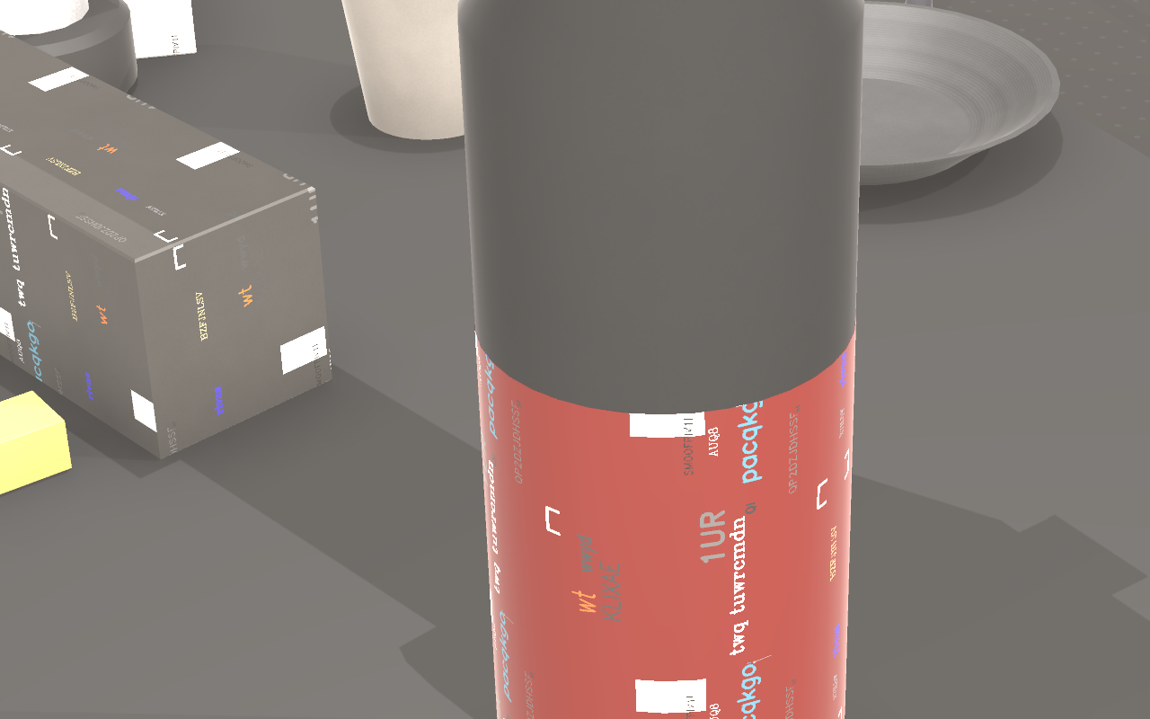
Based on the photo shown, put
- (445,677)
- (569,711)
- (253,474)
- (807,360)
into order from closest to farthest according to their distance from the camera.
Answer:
(807,360) → (569,711) → (445,677) → (253,474)

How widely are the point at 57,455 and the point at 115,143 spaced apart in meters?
0.113

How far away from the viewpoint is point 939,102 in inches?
41.44

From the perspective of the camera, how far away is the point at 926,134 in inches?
40.43

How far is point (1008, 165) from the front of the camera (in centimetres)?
101.0

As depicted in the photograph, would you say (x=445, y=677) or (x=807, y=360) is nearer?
(x=807, y=360)

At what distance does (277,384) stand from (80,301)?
7.1 cm

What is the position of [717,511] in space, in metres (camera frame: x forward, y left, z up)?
(0.578, -0.032, -0.034)

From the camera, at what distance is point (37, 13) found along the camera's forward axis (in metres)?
1.058

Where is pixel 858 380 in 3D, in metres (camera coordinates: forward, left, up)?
(0.874, -0.095, -0.007)

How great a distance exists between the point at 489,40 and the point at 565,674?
0.156 m

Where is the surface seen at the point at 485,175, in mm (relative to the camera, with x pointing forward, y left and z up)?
(560, 19, 40)

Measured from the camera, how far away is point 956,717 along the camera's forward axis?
0.717m

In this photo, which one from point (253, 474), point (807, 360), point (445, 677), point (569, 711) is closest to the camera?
point (807, 360)

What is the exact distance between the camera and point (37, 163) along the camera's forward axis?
0.868 meters

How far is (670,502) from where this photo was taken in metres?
0.575

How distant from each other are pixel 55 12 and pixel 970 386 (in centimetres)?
42.3

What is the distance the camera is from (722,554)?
0.584 metres

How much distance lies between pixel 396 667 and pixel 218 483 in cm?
11.7

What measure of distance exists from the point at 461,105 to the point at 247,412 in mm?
223

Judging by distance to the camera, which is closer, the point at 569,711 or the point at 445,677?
the point at 569,711

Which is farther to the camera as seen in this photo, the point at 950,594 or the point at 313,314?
the point at 313,314

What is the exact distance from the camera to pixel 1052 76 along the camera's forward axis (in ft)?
3.355
